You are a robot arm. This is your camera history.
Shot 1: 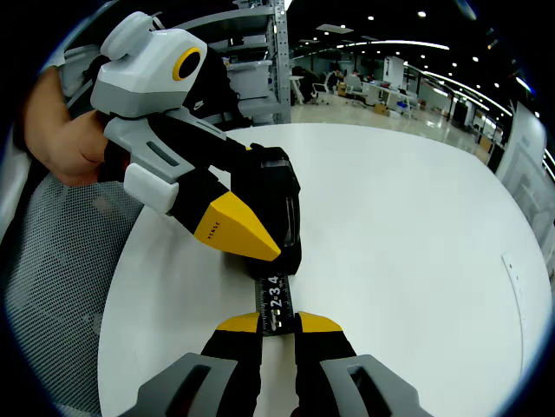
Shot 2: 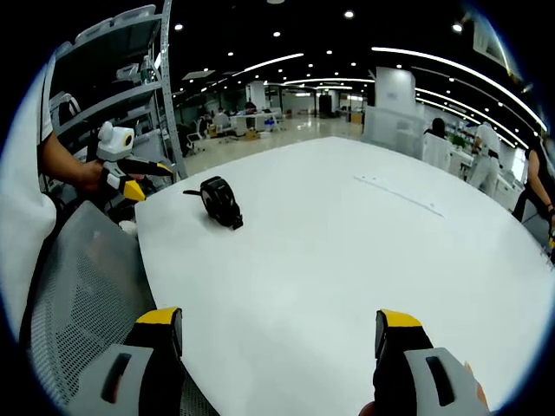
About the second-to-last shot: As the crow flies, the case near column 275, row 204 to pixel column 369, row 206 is 14.7 cm.
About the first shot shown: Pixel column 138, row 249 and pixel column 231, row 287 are 13.9 cm apart.
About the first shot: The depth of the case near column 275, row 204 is 12.1 cm.
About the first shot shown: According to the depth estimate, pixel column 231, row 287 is 14.6 cm from the camera.
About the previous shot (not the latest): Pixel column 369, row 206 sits 21.2 cm from the camera.
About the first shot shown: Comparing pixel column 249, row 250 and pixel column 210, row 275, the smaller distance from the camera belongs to pixel column 249, row 250.
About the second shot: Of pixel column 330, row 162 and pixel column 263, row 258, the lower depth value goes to pixel column 263, row 258.
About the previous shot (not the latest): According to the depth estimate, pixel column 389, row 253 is 16.3 cm from the camera.
